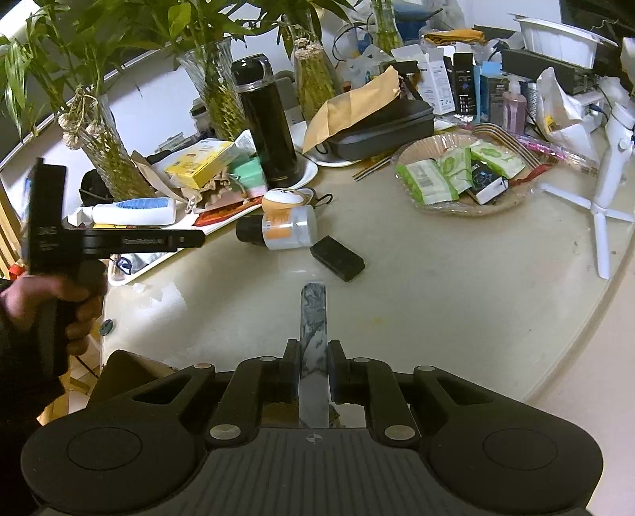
Estimate the camera's range to the spot at pixel column 170, row 158. No need to be exact.
50cm.
Camera distance of the spot at pixel column 520, row 170? No need to be exact.
Around 36cm.
Need depth of the spot at pixel column 401, row 250 from the camera. No need to be exact.
About 36cm.
distance from camera to the spot at pixel column 224, row 29? No need to be exact.
It's roughly 36cm from the lens.
Compare the depth of the spot at pixel column 187, row 298 and the spot at pixel column 166, row 349. Which is farther?
The spot at pixel column 187, row 298 sits farther back.
Looking at this photo, what's the depth of the spot at pixel column 217, row 359? No need to be exact.
31cm from the camera.
